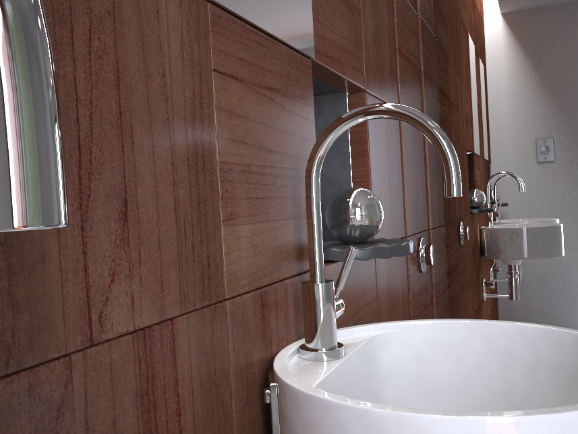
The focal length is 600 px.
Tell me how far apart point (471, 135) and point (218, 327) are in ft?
5.31

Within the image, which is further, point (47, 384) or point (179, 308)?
point (179, 308)

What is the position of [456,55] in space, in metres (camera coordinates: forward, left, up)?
(2.04, -0.56, 0.54)

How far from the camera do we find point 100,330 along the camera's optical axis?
451mm

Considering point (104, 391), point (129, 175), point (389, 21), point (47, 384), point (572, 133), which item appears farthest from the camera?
point (572, 133)

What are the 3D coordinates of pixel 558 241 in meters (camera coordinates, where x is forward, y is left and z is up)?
(1.94, -0.86, -0.08)

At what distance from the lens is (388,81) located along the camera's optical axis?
1410mm

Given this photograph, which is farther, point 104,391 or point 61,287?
point 104,391

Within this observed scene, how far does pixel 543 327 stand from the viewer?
2.68 feet

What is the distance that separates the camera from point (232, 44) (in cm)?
68

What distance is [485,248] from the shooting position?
203cm

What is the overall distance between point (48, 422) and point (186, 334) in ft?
0.58

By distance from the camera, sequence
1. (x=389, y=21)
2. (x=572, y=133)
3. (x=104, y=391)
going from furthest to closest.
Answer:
(x=572, y=133), (x=389, y=21), (x=104, y=391)

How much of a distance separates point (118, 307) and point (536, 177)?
1.77m

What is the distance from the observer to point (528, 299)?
1.98 m

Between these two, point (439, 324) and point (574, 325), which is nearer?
point (439, 324)

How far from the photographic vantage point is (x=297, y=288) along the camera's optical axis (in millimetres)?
824

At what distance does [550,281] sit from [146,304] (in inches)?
68.8

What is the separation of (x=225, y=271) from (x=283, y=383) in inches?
5.2

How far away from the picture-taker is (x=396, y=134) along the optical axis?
4.81ft

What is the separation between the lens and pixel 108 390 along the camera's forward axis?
17.9 inches

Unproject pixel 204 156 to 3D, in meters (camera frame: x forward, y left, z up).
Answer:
(0.61, 0.09, 0.06)

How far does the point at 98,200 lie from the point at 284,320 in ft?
1.25
